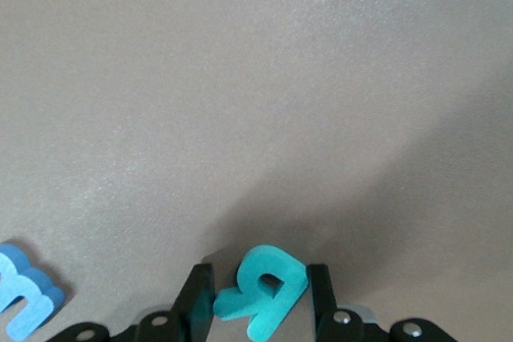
distance camera the teal-green letter at [262, 291]
Round it. Don't use digits. Answer: Fifteen centimetres
Is the teal-green letter at [262, 291] small enough across to fit a 4 centimetres opening? (Y/N) Answer: Y
